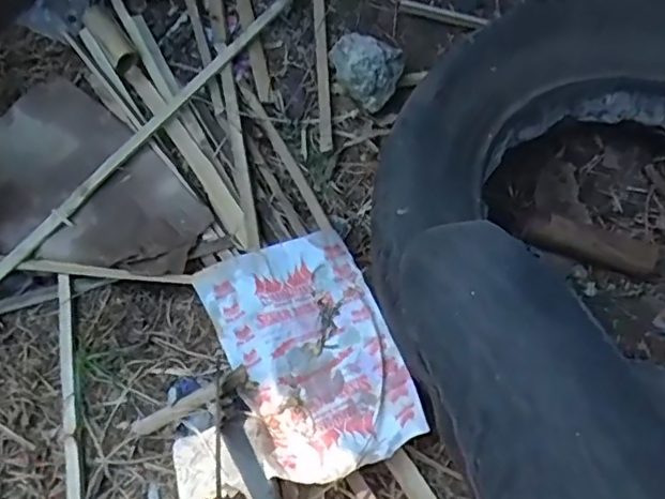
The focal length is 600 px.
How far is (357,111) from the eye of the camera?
904 millimetres

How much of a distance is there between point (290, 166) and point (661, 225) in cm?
53.3

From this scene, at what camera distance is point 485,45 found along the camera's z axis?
0.753 meters

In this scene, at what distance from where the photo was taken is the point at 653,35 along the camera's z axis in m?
0.759

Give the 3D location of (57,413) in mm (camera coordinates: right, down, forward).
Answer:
(-335, 200, 736)

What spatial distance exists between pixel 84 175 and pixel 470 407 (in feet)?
2.135

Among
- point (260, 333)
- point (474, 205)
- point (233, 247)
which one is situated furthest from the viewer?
point (233, 247)

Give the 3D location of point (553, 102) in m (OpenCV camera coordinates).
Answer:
(0.298, -0.199, 0.816)

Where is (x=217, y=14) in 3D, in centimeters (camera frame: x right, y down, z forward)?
(-18.4, -37.7, 97.0)

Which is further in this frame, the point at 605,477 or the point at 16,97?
the point at 16,97

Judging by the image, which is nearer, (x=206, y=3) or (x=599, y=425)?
(x=599, y=425)

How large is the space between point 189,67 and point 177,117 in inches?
3.58

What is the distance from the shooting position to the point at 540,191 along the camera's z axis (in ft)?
2.911

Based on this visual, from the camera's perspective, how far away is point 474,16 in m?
0.949

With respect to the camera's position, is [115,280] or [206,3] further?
[206,3]

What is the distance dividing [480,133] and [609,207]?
277 millimetres

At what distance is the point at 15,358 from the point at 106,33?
0.504 m

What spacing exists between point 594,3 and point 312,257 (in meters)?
0.509

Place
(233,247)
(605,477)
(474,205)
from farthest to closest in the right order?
(233,247) → (474,205) → (605,477)

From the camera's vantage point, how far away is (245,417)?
69.2cm

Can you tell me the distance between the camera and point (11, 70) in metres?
0.945

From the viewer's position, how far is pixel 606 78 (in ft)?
2.527

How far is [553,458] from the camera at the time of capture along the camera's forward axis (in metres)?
0.396
